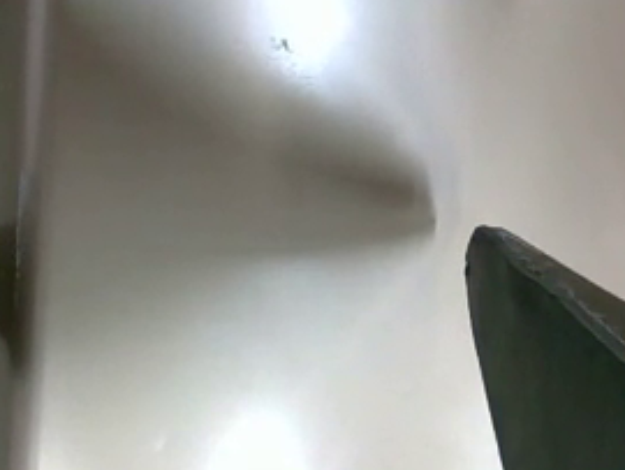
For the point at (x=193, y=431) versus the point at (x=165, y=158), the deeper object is the point at (x=193, y=431).
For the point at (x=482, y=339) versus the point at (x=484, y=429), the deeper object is the point at (x=484, y=429).
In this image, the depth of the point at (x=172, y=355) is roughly 146mm.
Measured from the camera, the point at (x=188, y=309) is 144mm away.
